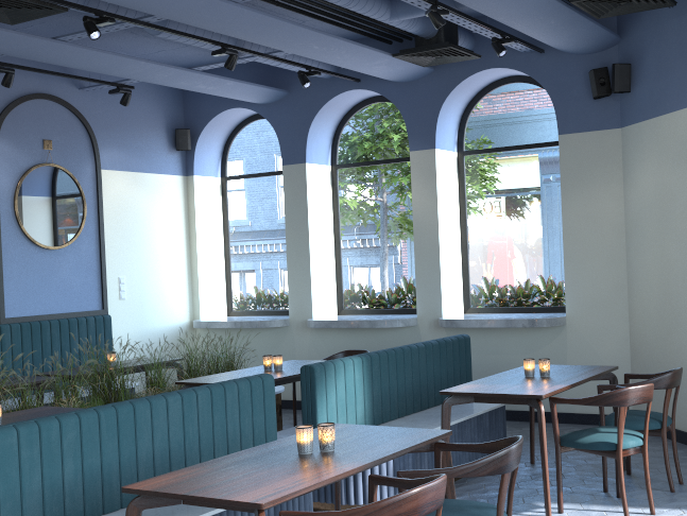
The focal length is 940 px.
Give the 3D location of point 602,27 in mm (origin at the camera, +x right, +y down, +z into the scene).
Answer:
(2169, -1934, 7787)

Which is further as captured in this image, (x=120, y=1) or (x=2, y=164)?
(x=2, y=164)

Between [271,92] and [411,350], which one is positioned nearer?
[411,350]

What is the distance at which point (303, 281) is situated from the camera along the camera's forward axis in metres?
10.3

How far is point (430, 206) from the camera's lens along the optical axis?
9384mm

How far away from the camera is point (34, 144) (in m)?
9.46

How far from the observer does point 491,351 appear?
9.05 meters

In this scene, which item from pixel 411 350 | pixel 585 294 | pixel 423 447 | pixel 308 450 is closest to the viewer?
pixel 308 450

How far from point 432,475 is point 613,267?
503 cm

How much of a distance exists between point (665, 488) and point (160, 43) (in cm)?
657

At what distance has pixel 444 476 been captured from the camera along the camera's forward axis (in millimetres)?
3405

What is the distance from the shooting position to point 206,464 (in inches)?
158

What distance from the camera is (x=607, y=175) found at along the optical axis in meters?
8.36

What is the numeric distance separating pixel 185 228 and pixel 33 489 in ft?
23.4

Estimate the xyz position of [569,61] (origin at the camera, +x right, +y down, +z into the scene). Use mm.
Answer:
(2074, -1807, 8545)

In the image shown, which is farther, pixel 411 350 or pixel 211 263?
pixel 211 263

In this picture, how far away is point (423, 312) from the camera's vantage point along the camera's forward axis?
9458mm

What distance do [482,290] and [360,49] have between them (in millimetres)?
2859

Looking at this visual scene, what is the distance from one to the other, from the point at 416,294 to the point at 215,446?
4.65 m

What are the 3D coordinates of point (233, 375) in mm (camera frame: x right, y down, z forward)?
(-847, 906, 7322)

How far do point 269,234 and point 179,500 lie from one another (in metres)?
7.56

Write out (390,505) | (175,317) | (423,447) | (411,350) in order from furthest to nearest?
(175,317) → (411,350) → (423,447) → (390,505)

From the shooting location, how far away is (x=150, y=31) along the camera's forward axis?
7919 mm
